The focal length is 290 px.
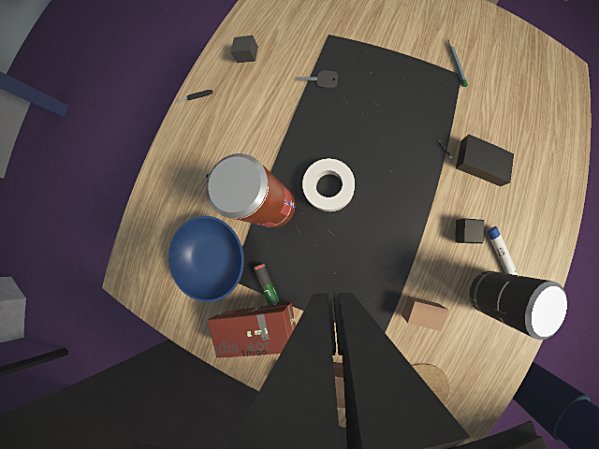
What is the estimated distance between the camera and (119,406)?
0.389 m

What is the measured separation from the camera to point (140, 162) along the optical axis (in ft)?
4.318

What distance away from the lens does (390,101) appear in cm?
33.6

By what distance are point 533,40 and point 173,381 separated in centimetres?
101.8

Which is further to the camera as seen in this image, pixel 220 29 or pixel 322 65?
pixel 220 29

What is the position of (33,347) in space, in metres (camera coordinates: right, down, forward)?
(-2.143, 0.990, 1.429)

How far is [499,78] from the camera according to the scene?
31.4 cm

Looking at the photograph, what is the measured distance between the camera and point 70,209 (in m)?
1.396

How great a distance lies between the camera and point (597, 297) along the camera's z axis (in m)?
0.884

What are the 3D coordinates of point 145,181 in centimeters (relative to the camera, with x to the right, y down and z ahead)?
(-23.3, -6.5, 38.7)

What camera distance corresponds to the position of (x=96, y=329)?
130.5 centimetres

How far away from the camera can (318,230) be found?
0.339 metres

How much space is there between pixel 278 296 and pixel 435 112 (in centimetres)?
31.2

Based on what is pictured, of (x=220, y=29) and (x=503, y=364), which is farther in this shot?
(x=220, y=29)

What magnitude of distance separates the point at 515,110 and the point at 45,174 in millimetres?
2471

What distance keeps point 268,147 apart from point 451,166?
23.7 centimetres

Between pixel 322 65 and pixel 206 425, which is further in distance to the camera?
pixel 206 425

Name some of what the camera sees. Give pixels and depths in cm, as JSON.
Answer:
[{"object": "box", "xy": [252, 330], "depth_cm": 29.3}, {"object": "bowl", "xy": [206, 258], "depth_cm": 35.5}, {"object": "battery", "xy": [266, 284], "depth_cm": 33.0}, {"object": "block", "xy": [424, 313], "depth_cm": 28.1}, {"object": "can", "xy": [248, 192], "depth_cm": 21.5}]
